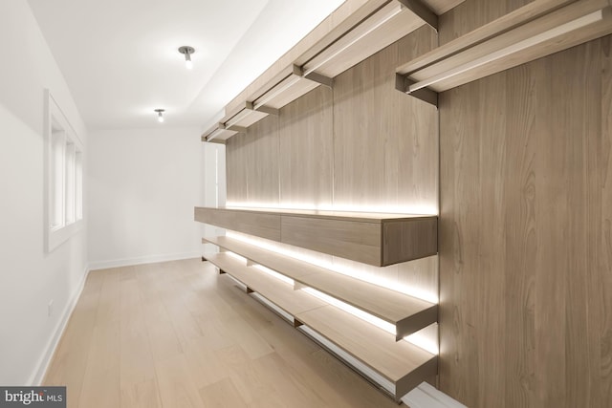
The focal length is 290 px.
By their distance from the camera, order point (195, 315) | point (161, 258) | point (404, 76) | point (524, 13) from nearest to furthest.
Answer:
point (524, 13)
point (404, 76)
point (195, 315)
point (161, 258)

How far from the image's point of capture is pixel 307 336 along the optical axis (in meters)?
2.33

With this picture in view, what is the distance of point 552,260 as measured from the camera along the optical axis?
44.7 inches

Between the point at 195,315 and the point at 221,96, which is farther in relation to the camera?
the point at 221,96

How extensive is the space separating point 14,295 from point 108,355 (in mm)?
863

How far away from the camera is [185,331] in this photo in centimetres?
248

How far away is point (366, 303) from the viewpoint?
5.17ft

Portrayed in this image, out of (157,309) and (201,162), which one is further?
(201,162)

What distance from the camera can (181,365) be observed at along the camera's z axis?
197 centimetres

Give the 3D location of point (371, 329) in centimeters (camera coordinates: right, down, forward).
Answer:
(40, 77, 181)

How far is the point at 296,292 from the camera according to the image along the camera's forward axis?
8.18 feet

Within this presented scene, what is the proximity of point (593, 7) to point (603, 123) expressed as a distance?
0.39 meters

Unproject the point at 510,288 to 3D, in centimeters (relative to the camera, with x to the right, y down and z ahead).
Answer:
(88, 36, 126)

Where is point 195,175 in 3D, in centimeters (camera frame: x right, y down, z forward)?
(-215, -56, 570)

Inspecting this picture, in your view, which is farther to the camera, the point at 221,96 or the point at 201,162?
the point at 201,162

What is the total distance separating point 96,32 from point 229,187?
2.19 m

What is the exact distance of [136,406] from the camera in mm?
1581

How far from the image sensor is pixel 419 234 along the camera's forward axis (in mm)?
1422

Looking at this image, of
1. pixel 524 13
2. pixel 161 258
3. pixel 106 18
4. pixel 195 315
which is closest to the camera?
pixel 524 13

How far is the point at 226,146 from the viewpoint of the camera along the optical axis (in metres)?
4.04

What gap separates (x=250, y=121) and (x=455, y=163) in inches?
91.1

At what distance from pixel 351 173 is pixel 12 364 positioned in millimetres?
2126

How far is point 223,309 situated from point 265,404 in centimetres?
150
